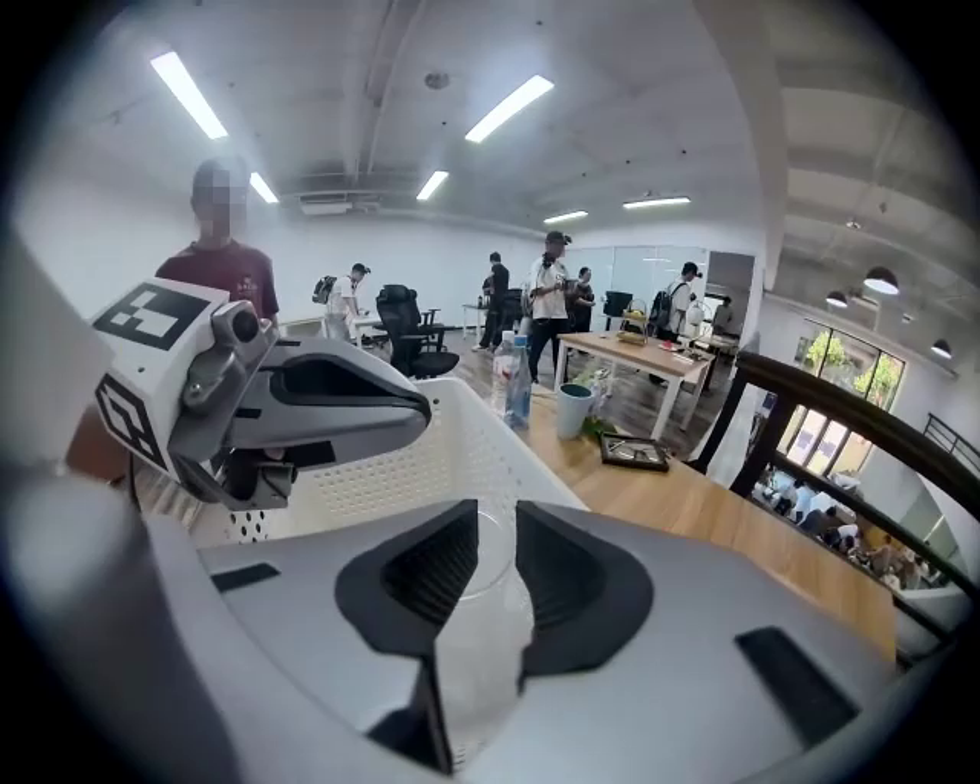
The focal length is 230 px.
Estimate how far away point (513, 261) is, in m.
5.039
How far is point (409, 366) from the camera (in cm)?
192.9
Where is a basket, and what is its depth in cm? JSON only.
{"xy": [467, 455], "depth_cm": 28.6}
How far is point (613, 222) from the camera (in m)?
4.130
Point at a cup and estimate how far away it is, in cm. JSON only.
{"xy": [576, 398], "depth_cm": 48.6}
